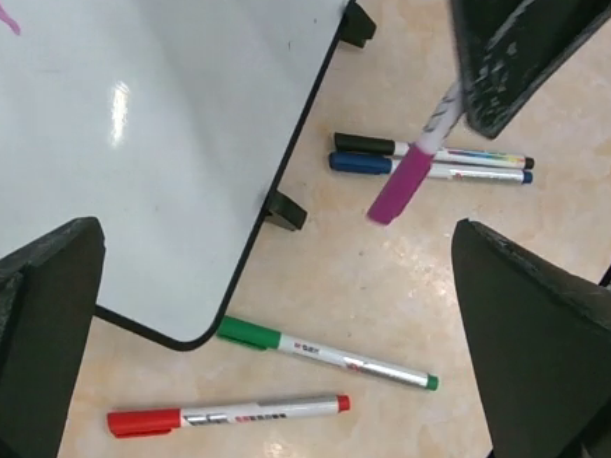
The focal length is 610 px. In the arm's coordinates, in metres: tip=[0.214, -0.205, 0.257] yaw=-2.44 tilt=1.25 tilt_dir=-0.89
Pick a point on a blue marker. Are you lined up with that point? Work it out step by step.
Blue marker: at (363, 164)
Where the gripper would land if lowered vertically: (252, 335)
Error right in the image ≈ 0.073 m
Error up in the image ≈ 0.111 m
Image right, in the arm's axes = (cos(yaw), sin(yaw)) = (cos(-2.44), sin(-2.44)) = (-0.764, -0.645)
Image up, in the arm's axes = (-sin(yaw), cos(yaw)) = (0.645, -0.764)
Move = error right × image right + error up × image up = 0.073 × (-0.764, -0.645) + 0.111 × (0.645, -0.764) = (0.016, -0.132) m
New position = tip + move = (0.214, -0.205) + (0.016, -0.132) = (0.230, -0.337) m
Distance to move = √(0.016² + (-0.132)²) = 0.133 m
Lined up (within 0.02 m)? 0.133 ≥ 0.02, so no
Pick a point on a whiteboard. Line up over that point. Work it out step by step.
Whiteboard: at (3, 11)
Where the gripper would land if lowered vertically: (252, 335)
Error right in the image ≈ -0.112 m
Error up in the image ≈ 0.118 m
Image right, in the arm's axes = (cos(yaw), sin(yaw)) = (cos(-2.44), sin(-2.44)) = (-0.764, -0.645)
Image up, in the arm's axes = (-sin(yaw), cos(yaw)) = (0.645, -0.764)
Move = error right × image right + error up × image up = -0.112 × (-0.764, -0.645) + 0.118 × (0.645, -0.764) = (0.162, -0.018) m
New position = tip + move = (0.214, -0.205) + (0.162, -0.018) = (0.376, -0.223) m
Distance to move = √(0.162² + (-0.018)²) = 0.163 m
Lined up to begin with (within 0.02 m)? 0.163 ≥ 0.02, so no
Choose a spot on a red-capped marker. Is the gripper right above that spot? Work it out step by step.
Red-capped marker: at (132, 423)
Where the gripper would land if lowered vertically: (252, 335)
Error right in the image ≈ -0.068 m
Error up in the image ≈ -0.050 m
Image right, in the arm's axes = (cos(yaw), sin(yaw)) = (cos(-2.44), sin(-2.44)) = (-0.764, -0.645)
Image up, in the arm's axes = (-sin(yaw), cos(yaw)) = (0.645, -0.764)
Move = error right × image right + error up × image up = -0.068 × (-0.764, -0.645) + (-0.050) × (0.645, -0.764) = (0.020, 0.082) m
New position = tip + move = (0.214, -0.205) + (0.020, 0.082) = (0.234, -0.123) m
Distance to move = √(0.020² + 0.082²) = 0.084 m
Lined up (within 0.02 m)? 0.084 ≥ 0.02, so no
